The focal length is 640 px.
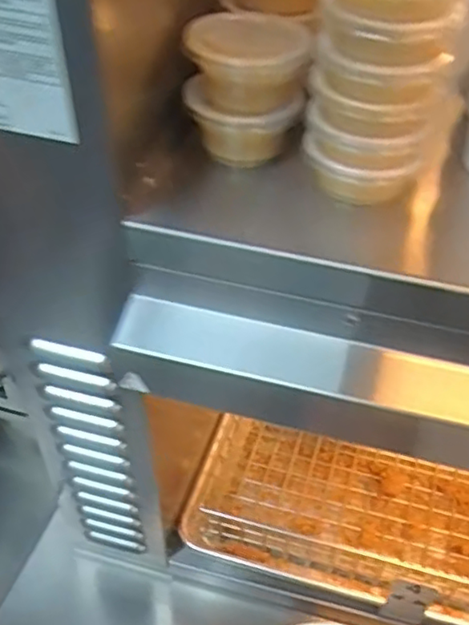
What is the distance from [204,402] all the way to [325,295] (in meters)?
0.103

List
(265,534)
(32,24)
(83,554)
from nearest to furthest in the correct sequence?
(32,24) → (265,534) → (83,554)

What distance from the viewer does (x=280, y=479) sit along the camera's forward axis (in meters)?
0.714

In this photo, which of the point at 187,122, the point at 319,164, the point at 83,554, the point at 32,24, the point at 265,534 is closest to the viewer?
the point at 32,24

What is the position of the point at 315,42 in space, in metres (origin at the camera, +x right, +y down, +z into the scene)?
(0.047, -0.150, 0.378)

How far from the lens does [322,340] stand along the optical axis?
1.269 feet

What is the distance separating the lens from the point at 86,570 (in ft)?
2.253

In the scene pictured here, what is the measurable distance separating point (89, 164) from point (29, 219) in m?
0.106

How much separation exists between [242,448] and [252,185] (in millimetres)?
405

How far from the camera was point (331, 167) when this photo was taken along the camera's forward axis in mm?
385

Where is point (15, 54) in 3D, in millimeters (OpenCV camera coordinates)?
(-105, -122, 332)

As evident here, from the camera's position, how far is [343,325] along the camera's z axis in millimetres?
378

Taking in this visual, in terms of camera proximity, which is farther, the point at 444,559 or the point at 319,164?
the point at 444,559

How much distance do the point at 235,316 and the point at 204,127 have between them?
119mm

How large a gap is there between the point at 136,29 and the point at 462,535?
572 mm

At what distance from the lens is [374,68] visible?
14.02 inches

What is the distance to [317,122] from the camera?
386 millimetres

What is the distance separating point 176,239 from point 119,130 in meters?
0.066

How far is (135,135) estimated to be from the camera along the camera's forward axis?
0.386 meters

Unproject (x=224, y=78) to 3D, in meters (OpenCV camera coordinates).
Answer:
(-0.005, -0.131, 0.384)

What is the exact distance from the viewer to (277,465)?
0.729 meters

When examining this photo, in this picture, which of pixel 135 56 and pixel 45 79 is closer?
pixel 45 79

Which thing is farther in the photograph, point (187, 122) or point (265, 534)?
point (265, 534)
